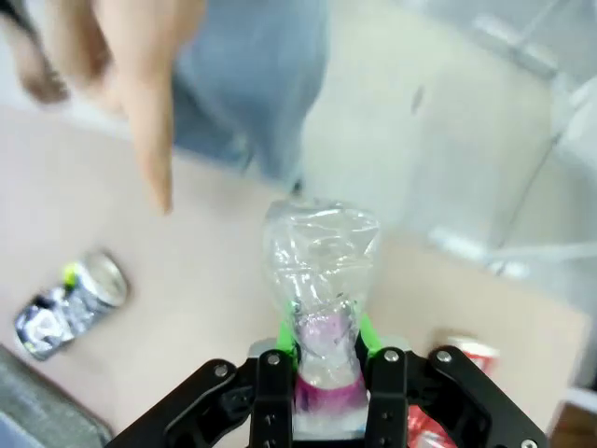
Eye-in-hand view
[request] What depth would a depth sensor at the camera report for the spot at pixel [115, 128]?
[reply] 11.1 inches
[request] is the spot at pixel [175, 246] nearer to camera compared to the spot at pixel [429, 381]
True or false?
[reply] false
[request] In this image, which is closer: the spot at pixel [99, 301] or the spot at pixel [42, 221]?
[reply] the spot at pixel [99, 301]
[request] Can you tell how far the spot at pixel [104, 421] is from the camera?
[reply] 10.0 inches
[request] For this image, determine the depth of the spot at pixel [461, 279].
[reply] 10.9 inches
